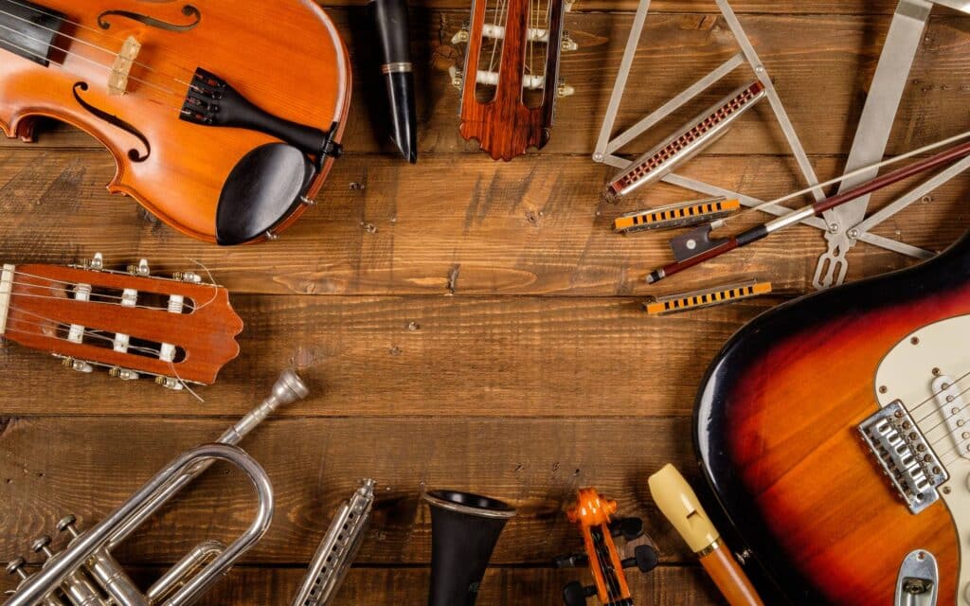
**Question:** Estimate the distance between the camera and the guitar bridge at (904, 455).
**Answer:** About 0.655 meters.

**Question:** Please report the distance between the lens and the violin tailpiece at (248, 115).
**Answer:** About 0.636 meters.

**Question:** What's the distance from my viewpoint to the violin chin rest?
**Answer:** About 0.639 meters.

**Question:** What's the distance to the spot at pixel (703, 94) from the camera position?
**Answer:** About 0.721 meters.

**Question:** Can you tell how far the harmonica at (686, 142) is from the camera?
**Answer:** About 0.686 meters.

